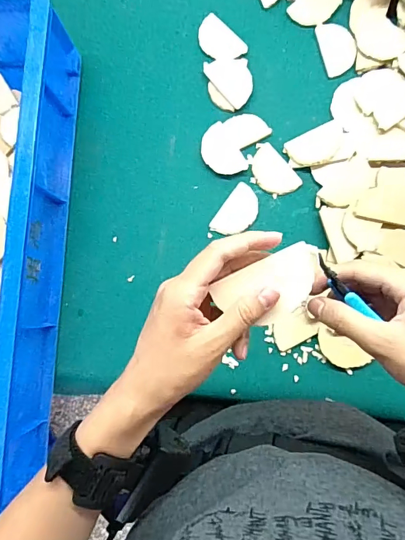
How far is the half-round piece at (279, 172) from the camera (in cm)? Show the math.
Opposite edges: (256, 146), (296, 190)
Actual size ≈ 7.6 cm
Size in pixels = sqrt((296 - 256)^2 + (190 - 146)^2) = 59 px
Focal length ≈ 400 px
Depth = focal length * actual size / size in pixels = 400 * 7.6 / 59 = 51.5 cm
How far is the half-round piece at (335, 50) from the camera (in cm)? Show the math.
Opposite edges: (324, 23), (339, 76)
Actual size ≈ 7.0 cm
Size in pixels = sqrt((339 - 324)^2 + (76 - 23)^2) = 55 px
Depth = focal length * actual size / size in pixels = 400 * 7.0 / 55 = 50.9 cm
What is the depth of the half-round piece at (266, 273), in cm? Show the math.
Opposite edges: (212, 301), (318, 249)
Actual size ≈ 7.9 cm
Size in pixels = sqrt((318 - 212)^2 + (301 - 249)^2) = 118 px
Depth = focal length * actual size / size in pixels = 400 * 7.9 / 118 = 26.8 cm
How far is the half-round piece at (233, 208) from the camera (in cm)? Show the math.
Opposite edges: (246, 184), (212, 231)
Actual size ≈ 7.5 cm
Size in pixels = sqrt((246 - 212)^2 + (231 - 184)^2) = 58 px
Depth = focal length * actual size / size in pixels = 400 * 7.5 / 58 = 51.7 cm
